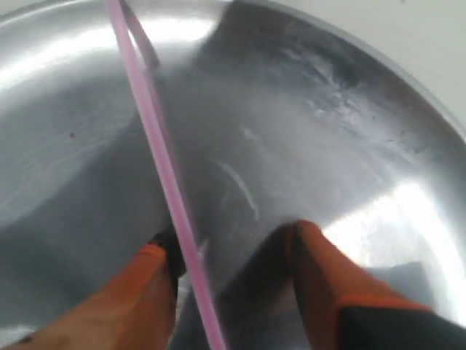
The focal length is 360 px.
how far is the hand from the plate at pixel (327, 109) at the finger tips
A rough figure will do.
6 centimetres

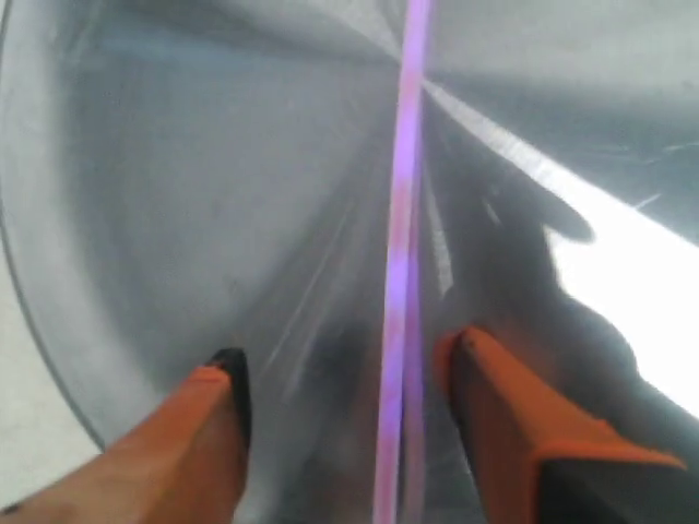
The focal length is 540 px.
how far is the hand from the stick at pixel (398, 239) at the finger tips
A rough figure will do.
4 centimetres

